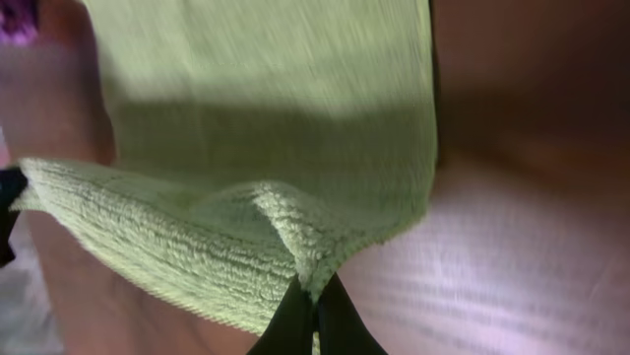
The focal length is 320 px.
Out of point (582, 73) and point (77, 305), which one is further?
point (77, 305)

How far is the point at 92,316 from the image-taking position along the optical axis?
1.703 feet

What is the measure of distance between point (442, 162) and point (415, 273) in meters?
0.050

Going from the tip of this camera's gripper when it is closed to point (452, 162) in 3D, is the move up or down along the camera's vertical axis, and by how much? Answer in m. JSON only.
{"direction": "up", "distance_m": 0.040}

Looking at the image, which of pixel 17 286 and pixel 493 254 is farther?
pixel 17 286

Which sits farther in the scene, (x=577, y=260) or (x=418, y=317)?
(x=418, y=317)

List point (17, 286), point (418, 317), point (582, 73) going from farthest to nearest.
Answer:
point (17, 286), point (418, 317), point (582, 73)

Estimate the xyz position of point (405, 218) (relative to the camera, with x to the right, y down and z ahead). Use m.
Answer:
(0.039, 0.018, 0.133)

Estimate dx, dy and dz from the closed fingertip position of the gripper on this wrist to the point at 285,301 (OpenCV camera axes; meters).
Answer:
(-0.006, -0.006, -0.022)

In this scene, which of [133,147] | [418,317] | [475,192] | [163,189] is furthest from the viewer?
[133,147]

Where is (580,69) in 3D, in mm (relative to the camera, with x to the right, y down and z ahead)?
(77, -31, 91)

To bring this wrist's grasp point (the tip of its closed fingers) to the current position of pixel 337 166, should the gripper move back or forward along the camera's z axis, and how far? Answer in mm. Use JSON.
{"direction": "forward", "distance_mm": 51}

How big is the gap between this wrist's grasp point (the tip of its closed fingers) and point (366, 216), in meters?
0.053

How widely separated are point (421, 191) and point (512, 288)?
46mm

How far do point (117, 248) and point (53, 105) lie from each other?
0.356 metres

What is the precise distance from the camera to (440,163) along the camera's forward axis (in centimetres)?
12.1

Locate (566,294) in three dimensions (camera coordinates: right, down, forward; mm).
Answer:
(84, 39, 104)

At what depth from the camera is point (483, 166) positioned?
112 millimetres

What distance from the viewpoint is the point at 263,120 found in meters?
0.169

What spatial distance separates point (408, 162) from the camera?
0.126m

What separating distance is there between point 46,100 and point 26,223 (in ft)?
1.605

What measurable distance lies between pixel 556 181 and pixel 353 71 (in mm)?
81

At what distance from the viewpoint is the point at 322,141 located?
14.8 cm

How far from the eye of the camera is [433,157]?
0.121m

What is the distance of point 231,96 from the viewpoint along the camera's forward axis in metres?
0.181

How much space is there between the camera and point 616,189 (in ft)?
0.300

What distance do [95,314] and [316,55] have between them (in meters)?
0.569
